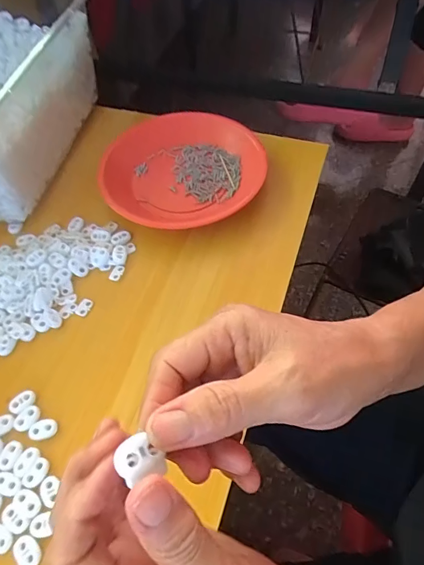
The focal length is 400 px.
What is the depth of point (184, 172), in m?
0.474
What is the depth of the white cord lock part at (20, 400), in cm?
34.7
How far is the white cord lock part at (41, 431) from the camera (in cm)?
33.2
